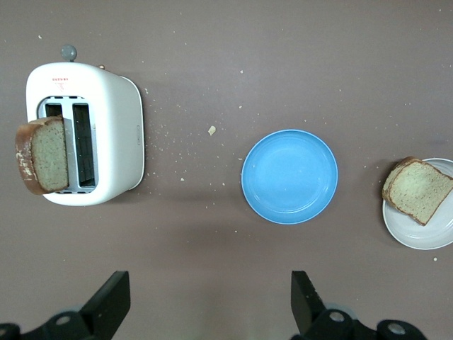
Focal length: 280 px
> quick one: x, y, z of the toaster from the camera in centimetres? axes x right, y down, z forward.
(-19.6, -10.6, 40.8)
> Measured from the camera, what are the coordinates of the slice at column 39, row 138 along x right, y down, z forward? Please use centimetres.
(-25.2, -4.6, 36.4)
